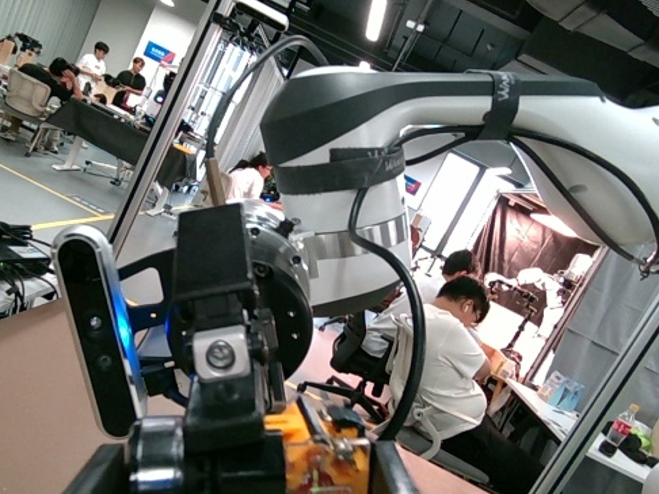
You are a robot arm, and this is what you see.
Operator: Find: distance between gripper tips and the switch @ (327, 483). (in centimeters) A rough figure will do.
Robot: roughly 3 centimeters
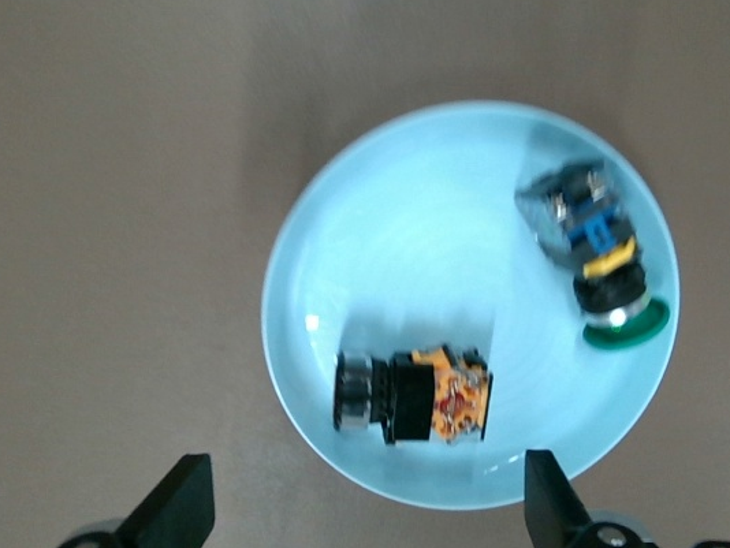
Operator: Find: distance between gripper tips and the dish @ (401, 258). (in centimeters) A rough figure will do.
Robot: roughly 10 centimeters
